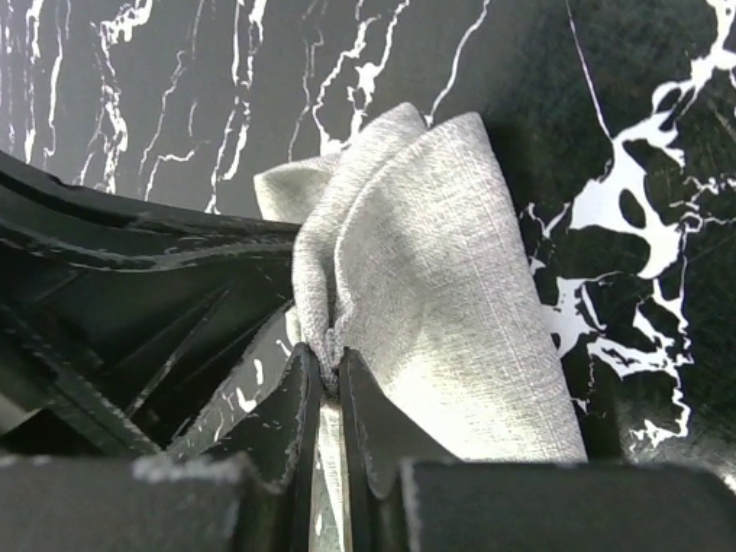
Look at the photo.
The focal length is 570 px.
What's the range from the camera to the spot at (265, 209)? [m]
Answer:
0.202 m
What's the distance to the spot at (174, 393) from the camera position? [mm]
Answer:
160 mm
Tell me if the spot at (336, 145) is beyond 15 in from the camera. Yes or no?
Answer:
No
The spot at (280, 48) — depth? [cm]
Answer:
21.3 cm
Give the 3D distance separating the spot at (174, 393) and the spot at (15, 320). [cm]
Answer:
6.2 cm
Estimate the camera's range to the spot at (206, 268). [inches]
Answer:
5.9 in
